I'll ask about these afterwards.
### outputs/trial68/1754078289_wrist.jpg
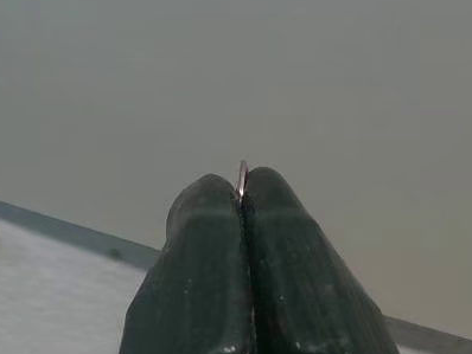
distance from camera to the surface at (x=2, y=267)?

16.2 centimetres

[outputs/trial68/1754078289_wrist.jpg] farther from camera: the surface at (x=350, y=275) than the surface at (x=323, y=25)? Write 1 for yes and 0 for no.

0

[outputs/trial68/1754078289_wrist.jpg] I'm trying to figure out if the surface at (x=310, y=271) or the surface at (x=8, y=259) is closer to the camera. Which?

the surface at (x=310, y=271)

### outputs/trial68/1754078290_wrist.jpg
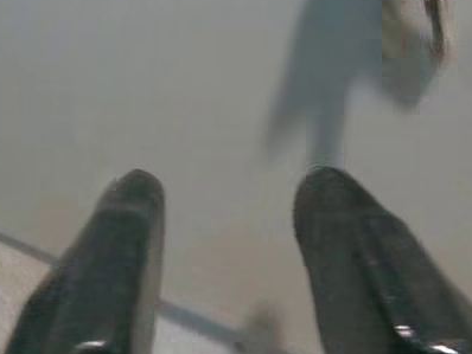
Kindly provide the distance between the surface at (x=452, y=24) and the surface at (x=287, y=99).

4.1 centimetres

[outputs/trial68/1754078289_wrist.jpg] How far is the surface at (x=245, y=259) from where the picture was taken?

7.0 centimetres

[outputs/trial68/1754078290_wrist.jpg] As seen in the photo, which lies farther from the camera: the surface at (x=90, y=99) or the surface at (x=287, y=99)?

the surface at (x=90, y=99)

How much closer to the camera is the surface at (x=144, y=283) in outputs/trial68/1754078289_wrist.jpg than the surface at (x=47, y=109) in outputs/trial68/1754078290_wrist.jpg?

9.9 centimetres

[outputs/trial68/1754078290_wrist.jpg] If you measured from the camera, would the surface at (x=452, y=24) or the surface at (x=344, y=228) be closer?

the surface at (x=344, y=228)

